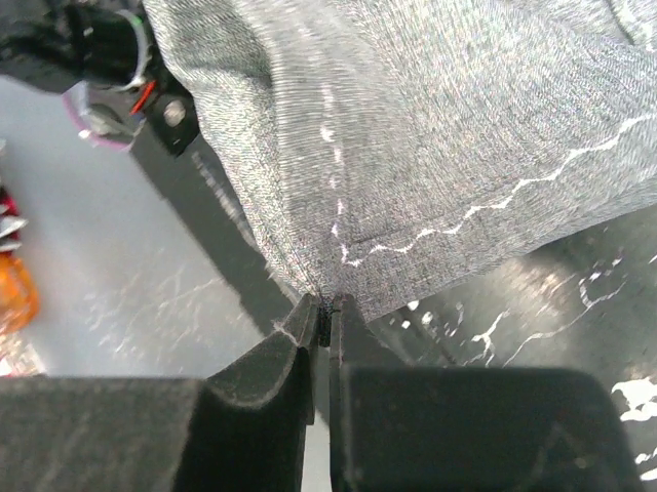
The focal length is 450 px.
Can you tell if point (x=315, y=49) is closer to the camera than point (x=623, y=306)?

Yes.

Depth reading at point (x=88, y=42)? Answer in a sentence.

It's roughly 0.348 metres from the lens.

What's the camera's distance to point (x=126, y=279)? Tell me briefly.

0.478 metres.

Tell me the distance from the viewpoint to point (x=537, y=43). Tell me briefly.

Approximately 0.182 metres.

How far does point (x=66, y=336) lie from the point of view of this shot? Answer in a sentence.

I'd estimate 0.571 metres.

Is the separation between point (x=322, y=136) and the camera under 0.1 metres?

No.

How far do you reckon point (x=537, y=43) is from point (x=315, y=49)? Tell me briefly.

Best guess: 0.095 metres.

